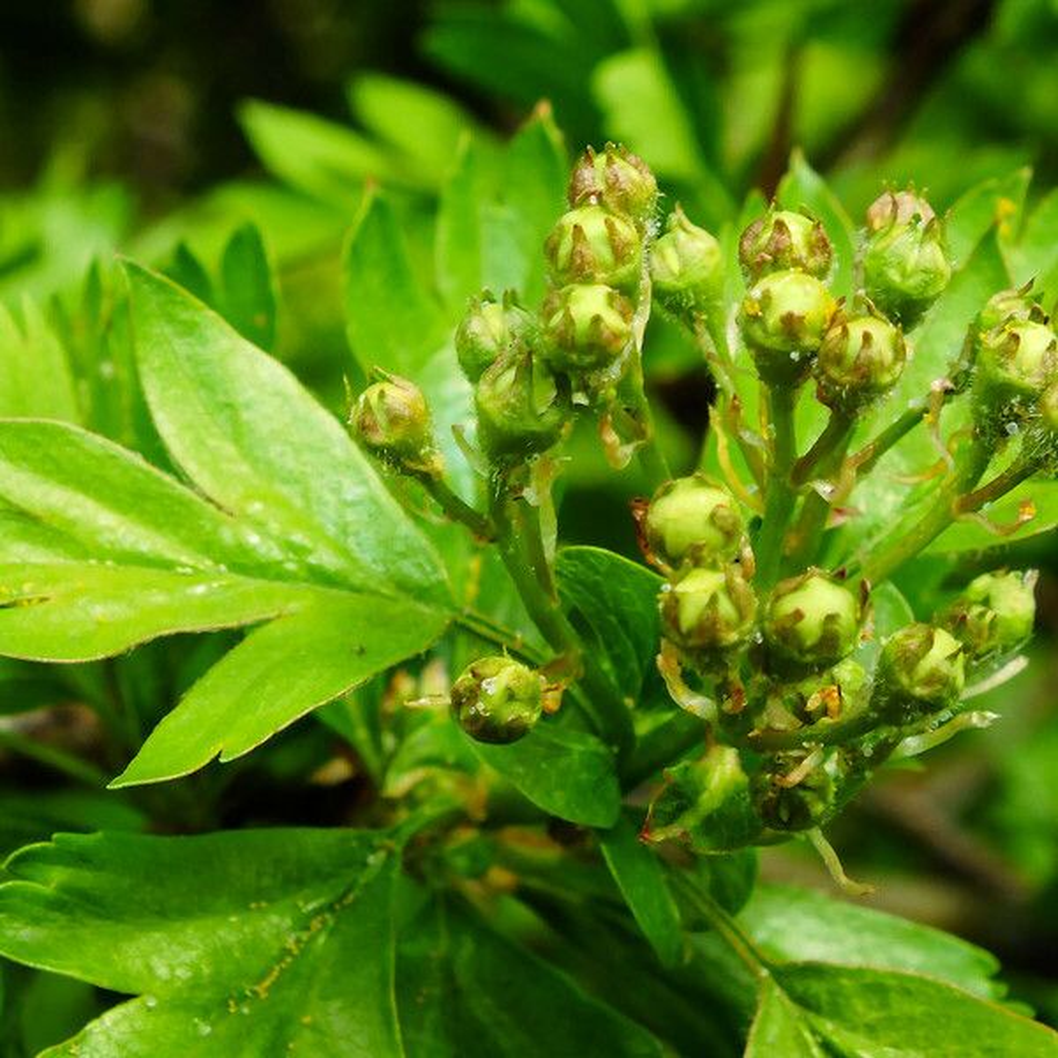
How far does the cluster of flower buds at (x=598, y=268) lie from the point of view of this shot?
The cluster of flower buds at (x=598, y=268) sits about 11.2 cm away.
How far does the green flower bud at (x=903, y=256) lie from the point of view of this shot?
The green flower bud at (x=903, y=256) sits about 11.5 cm away.
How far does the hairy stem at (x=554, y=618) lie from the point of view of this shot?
The hairy stem at (x=554, y=618) sits about 11.7 cm away.
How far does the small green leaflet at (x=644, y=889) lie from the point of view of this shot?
The small green leaflet at (x=644, y=889) sits about 12.0 cm away.
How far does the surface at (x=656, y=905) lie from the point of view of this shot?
The surface at (x=656, y=905) sits about 12.0 cm away.
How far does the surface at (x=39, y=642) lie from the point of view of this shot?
The surface at (x=39, y=642) sits about 11.6 cm away.
